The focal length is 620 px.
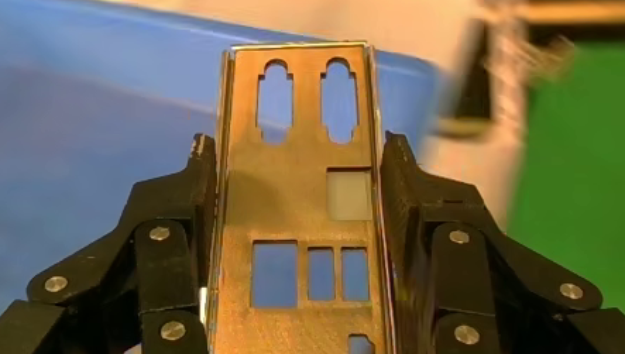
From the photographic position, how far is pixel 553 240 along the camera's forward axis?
62.0 cm

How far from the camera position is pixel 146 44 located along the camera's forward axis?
1.223 feet

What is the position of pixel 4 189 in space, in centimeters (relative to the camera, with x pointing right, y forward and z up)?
(-18.7, 36.0, -0.8)

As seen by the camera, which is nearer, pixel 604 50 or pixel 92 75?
pixel 92 75

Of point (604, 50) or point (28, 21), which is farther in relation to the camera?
point (604, 50)

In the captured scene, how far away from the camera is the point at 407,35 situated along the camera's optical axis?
0.439 m

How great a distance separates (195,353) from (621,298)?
1.843 ft

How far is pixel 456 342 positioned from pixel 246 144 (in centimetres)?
8.8

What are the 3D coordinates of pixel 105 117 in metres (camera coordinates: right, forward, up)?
(-0.136, 0.392, 0.039)

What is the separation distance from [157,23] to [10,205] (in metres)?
0.139

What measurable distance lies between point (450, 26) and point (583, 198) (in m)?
0.300

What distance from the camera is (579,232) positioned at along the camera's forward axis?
619mm

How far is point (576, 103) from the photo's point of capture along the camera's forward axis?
72.8 centimetres

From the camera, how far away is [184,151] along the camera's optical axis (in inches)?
14.61

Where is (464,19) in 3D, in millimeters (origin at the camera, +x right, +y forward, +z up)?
(108, 441, 113)

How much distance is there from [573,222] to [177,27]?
45.5cm

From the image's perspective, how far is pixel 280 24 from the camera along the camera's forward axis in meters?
0.463

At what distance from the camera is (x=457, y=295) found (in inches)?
4.12

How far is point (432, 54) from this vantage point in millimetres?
421

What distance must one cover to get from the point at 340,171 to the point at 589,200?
0.549 metres

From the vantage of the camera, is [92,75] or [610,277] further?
[610,277]

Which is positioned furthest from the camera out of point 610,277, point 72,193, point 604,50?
point 604,50

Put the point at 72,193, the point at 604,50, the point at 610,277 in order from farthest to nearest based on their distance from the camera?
1. the point at 604,50
2. the point at 610,277
3. the point at 72,193
